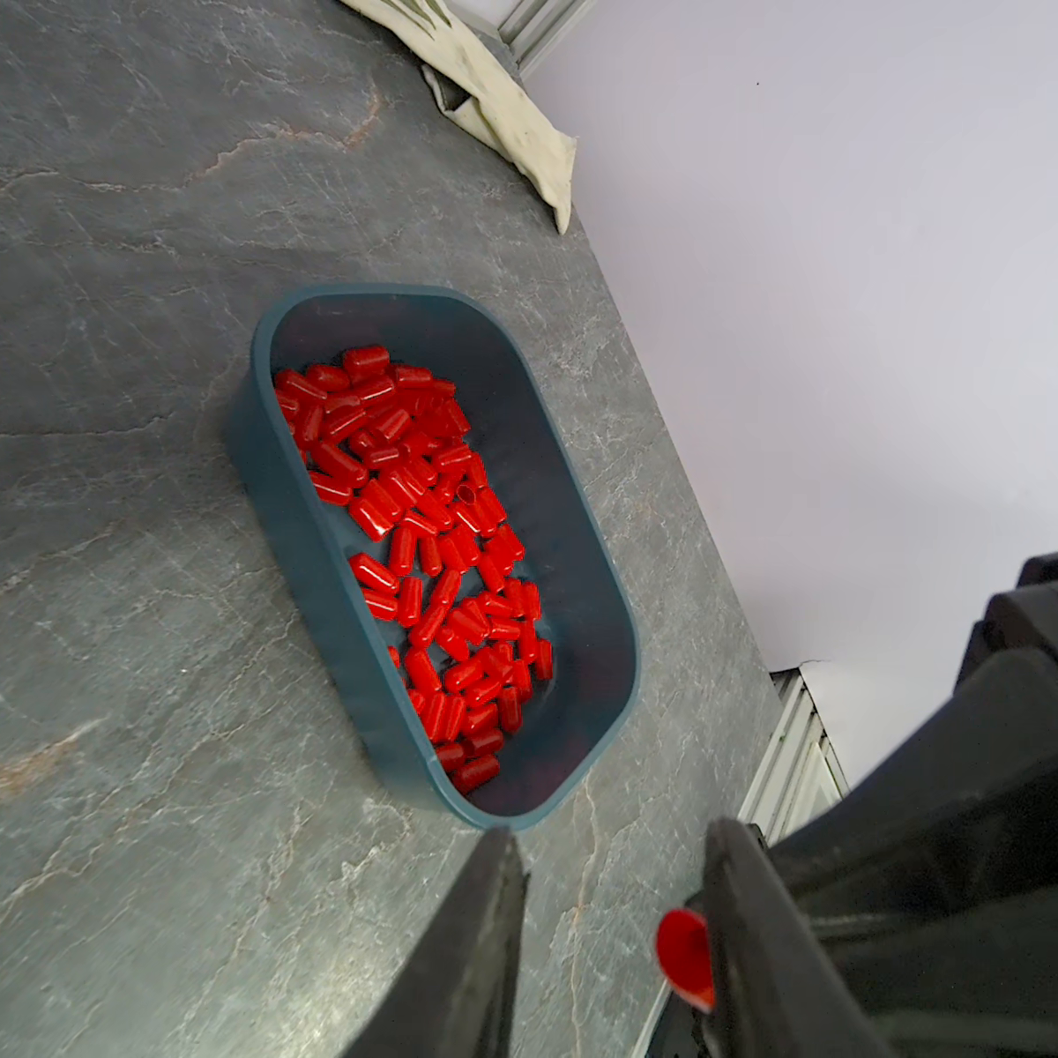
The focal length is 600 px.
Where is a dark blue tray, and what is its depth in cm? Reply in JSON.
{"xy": [439, 332], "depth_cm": 34.2}
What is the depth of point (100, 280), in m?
0.255
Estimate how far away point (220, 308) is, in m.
0.292
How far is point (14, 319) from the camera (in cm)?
22.8
